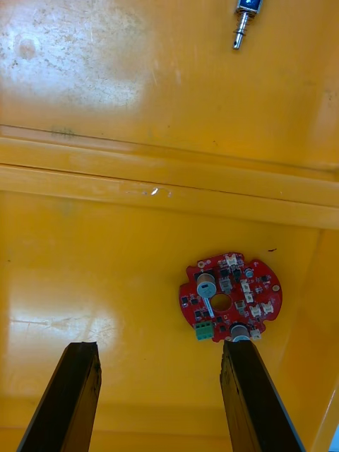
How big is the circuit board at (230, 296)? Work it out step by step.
Physical size: about 9.2 cm
Edge pixels: (179, 299), (282, 293)
Size in the image = sqrt((282 - 179)^2 + (299 - 293)^2) = 103 px
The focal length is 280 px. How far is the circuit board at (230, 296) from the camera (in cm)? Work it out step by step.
Depth = focal length * physical size / size in the image = 280 * 9.2 / 103 = 25.0 cm
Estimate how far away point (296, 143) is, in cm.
22.5
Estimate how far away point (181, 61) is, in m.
0.20
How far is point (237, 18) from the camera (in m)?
0.20
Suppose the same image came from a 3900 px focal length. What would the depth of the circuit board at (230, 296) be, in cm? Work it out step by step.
Depth = focal length * physical size / size in the image = 3900 * 9.2 / 103 = 348.3 cm
